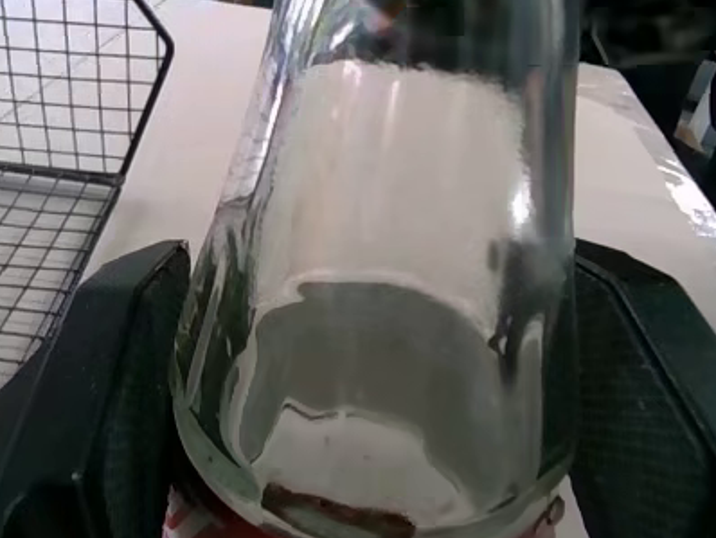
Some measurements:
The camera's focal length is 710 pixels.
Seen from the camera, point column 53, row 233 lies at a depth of 11 inches.
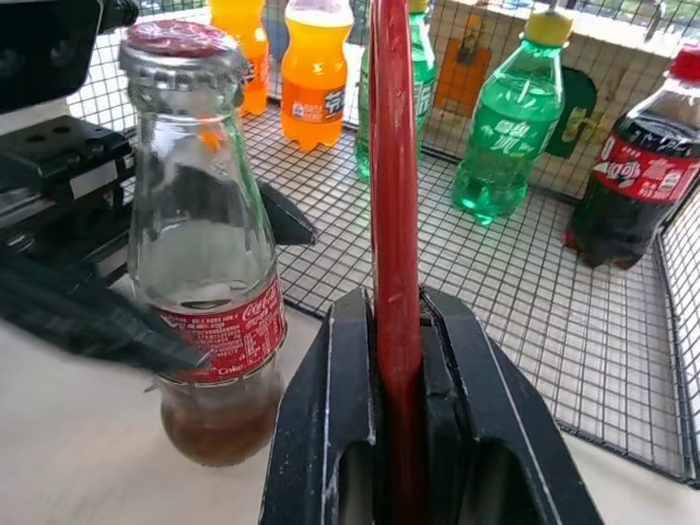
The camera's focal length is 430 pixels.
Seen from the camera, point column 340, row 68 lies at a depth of 16 inches.
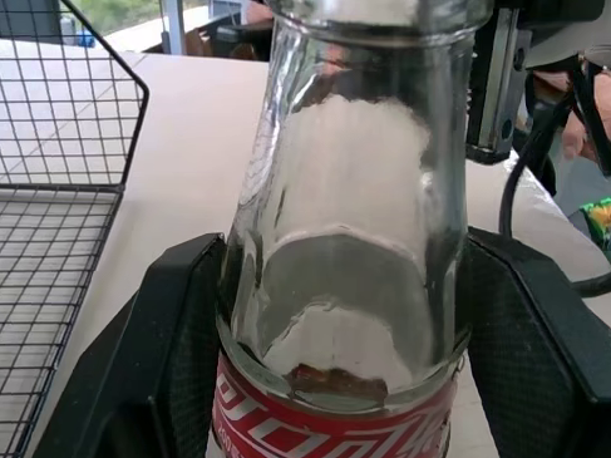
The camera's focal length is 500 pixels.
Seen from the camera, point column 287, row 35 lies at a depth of 3 inches.
